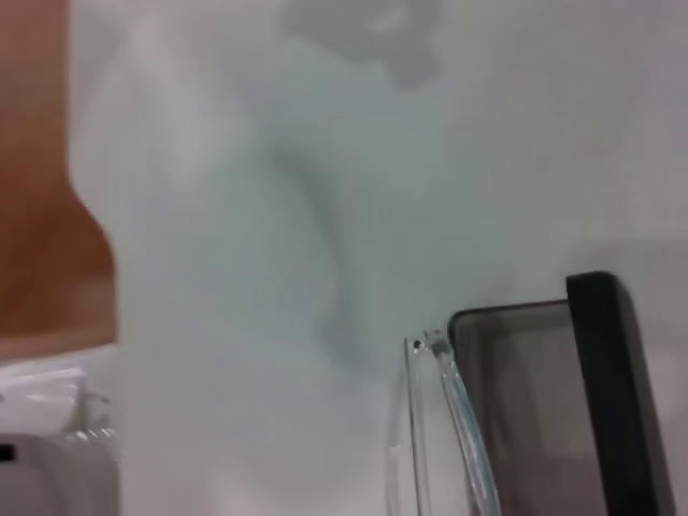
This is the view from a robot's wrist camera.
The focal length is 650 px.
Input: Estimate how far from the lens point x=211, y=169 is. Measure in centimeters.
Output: Around 36.5 cm.
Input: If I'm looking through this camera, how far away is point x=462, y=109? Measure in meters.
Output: Around 0.368 m.
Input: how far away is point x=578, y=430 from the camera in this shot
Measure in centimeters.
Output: Around 32.0 cm.
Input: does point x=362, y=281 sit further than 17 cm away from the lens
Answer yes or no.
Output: Yes.
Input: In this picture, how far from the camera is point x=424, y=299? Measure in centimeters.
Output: Around 33.9 cm.
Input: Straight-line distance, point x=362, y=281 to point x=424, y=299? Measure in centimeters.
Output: Around 3.4 cm.
